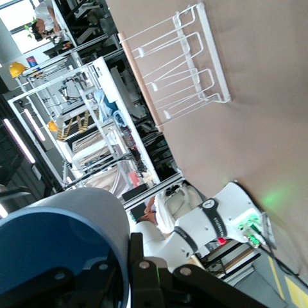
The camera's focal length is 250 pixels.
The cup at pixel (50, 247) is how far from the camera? roughly 187 mm
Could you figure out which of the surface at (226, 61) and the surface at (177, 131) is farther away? the surface at (177, 131)
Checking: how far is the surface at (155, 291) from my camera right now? roughly 91 mm
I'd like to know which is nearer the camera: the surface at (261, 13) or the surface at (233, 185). the surface at (261, 13)
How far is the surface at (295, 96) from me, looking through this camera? roughly 431 mm
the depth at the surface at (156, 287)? roughly 94 mm
